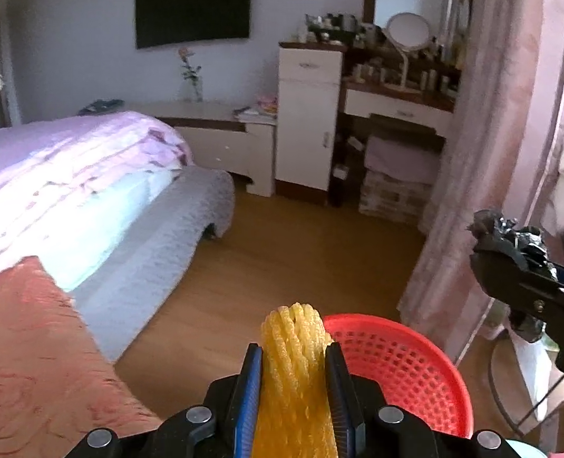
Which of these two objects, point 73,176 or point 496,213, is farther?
point 73,176

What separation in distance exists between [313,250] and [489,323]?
74.9 centimetres

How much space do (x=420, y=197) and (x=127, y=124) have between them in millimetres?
1275

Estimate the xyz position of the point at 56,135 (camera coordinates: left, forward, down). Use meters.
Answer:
(0.755, 0.875, -0.346)

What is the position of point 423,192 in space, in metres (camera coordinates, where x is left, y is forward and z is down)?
(-0.663, 1.439, -0.188)

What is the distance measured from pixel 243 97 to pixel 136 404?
194.9 centimetres

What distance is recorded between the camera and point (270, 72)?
1756 millimetres

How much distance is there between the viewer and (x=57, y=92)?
2517mm

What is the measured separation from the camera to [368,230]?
147.5 centimetres

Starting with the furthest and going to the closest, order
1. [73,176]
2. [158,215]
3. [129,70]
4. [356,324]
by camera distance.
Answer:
[129,70] → [158,215] → [73,176] → [356,324]

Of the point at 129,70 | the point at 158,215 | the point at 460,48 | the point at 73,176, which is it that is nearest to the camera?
the point at 73,176

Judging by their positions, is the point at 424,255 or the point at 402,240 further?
the point at 402,240

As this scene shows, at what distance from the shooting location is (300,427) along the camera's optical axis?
0.283 feet

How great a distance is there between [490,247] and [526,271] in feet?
0.07

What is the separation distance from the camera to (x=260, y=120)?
1.52m

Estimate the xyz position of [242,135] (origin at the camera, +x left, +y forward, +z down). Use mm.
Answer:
(196, 1584, -474)

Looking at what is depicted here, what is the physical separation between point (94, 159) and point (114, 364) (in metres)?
0.60

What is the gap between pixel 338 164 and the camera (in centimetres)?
158.6

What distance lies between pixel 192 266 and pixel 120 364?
18.93 inches

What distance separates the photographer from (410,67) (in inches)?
53.33

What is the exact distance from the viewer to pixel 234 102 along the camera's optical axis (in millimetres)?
1931

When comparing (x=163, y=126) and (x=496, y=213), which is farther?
(x=163, y=126)

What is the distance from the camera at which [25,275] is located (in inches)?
11.34
